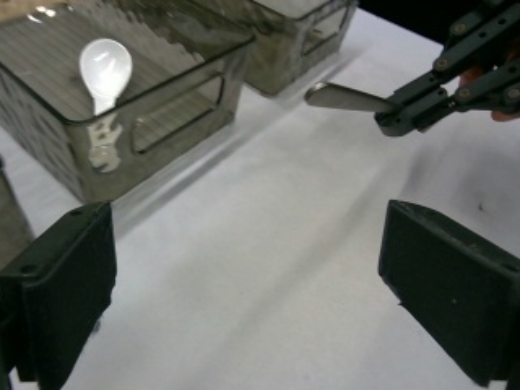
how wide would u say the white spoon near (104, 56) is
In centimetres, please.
4.1
